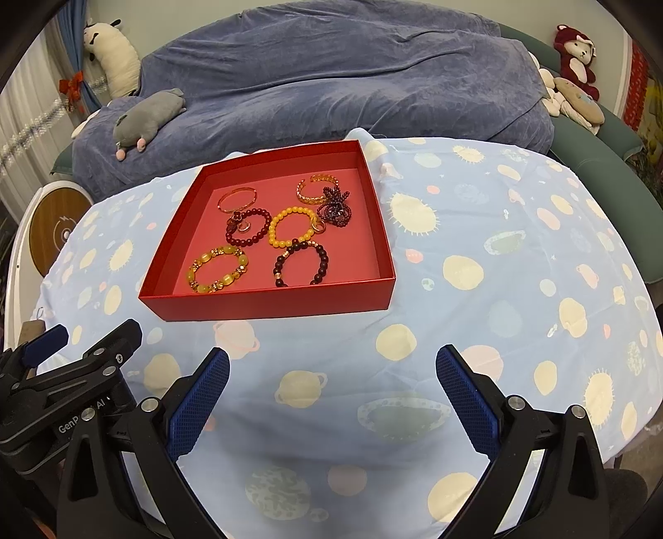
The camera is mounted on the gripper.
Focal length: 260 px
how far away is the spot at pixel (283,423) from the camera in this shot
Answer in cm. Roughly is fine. 18
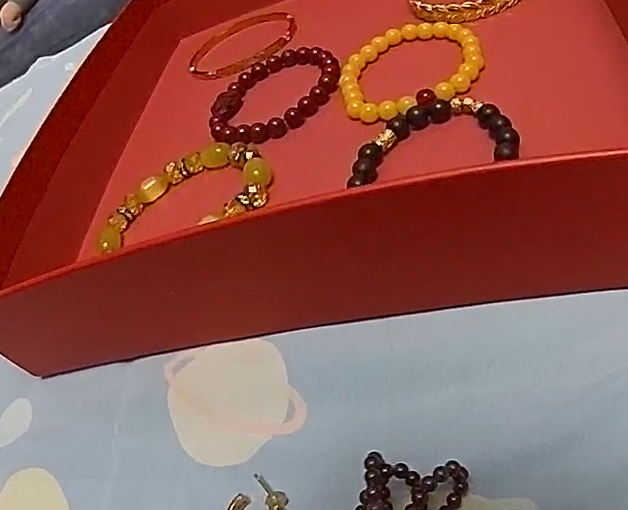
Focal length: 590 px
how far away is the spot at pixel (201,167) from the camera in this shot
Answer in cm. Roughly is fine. 25
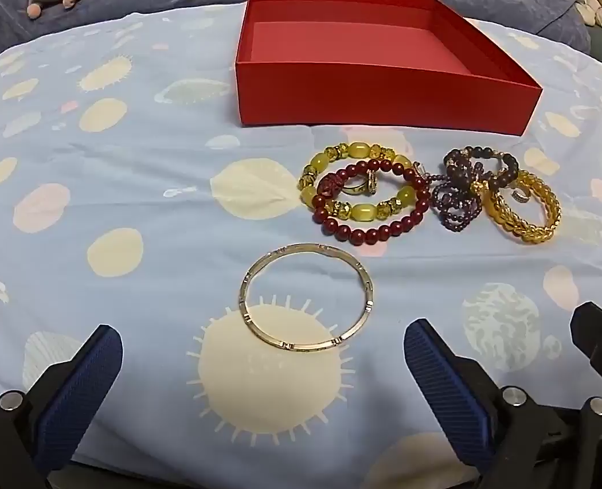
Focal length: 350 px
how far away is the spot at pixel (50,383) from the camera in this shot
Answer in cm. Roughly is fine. 7
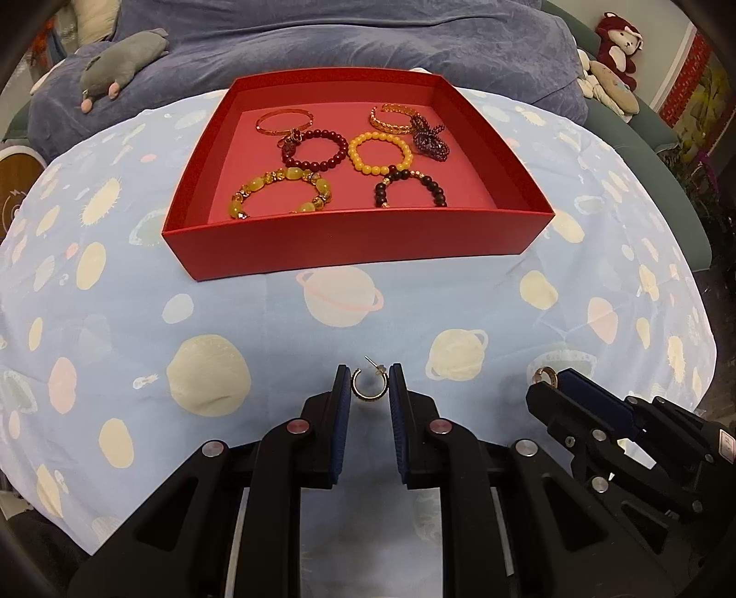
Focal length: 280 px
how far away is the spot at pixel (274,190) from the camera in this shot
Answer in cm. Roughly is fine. 20
